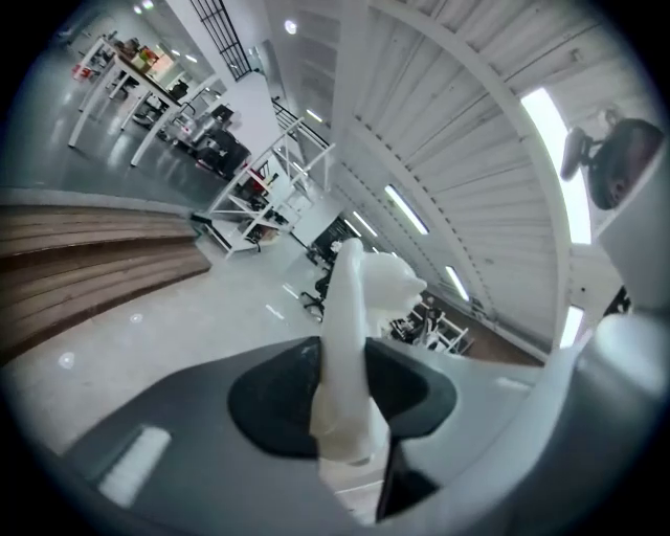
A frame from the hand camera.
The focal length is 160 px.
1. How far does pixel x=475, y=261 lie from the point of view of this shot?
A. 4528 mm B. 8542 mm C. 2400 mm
C. 2400 mm
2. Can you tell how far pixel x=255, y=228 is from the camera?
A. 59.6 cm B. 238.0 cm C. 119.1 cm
B. 238.0 cm
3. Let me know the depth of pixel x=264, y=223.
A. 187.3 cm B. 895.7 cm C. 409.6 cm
A. 187.3 cm
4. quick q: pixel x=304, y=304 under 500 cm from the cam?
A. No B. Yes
B. Yes
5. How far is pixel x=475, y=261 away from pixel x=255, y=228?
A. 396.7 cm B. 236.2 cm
A. 396.7 cm
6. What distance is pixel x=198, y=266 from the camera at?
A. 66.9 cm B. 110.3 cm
B. 110.3 cm
